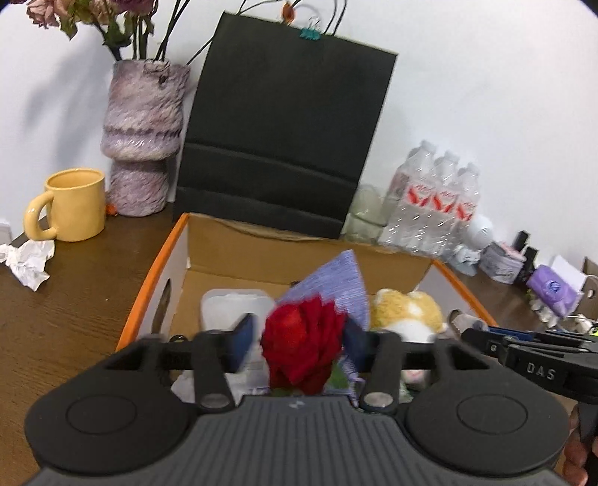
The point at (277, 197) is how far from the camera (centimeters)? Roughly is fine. 39 centimeters.
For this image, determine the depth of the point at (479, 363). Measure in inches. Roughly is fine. 3 inches.
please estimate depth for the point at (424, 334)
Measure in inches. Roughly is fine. 9 inches.
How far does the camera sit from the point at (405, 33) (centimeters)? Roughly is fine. 36 centimeters.
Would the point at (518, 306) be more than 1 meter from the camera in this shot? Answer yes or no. No.
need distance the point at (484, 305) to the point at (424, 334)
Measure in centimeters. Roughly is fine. 32 centimeters.
